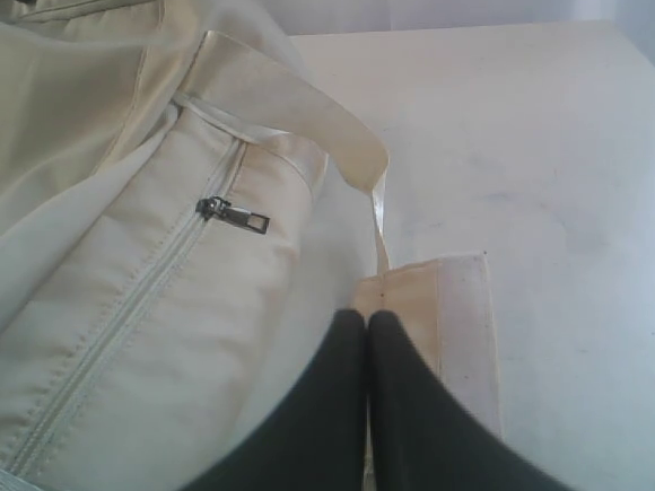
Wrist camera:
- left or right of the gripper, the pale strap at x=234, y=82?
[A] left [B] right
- A
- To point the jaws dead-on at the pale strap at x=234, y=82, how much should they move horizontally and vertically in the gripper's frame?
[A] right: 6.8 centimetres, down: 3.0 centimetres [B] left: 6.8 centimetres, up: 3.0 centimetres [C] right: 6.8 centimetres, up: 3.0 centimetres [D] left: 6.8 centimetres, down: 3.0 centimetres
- B
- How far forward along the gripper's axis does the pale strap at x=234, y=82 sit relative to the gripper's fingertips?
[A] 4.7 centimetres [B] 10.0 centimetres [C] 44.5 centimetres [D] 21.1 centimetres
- D
